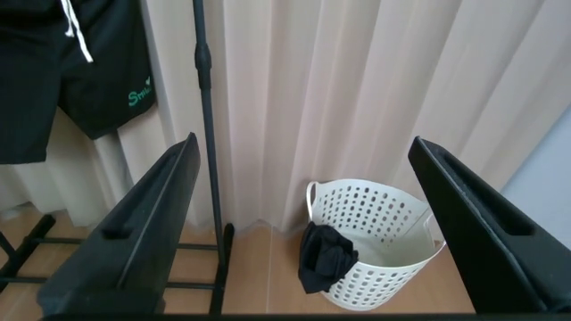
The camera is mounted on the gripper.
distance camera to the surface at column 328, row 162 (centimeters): 104.7
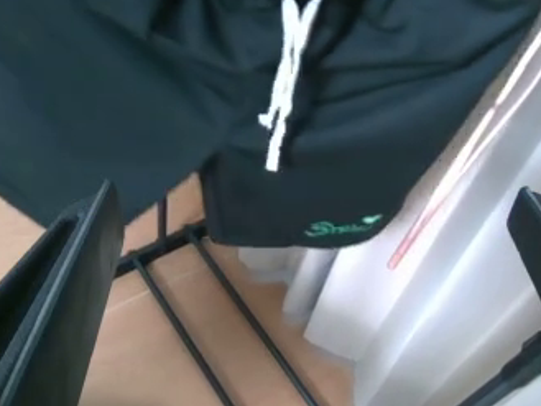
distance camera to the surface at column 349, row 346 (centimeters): 124.8
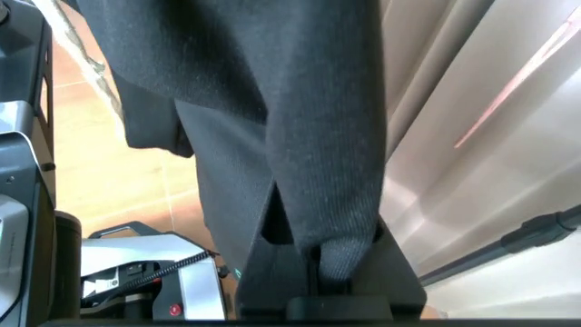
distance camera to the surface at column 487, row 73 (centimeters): 53.7
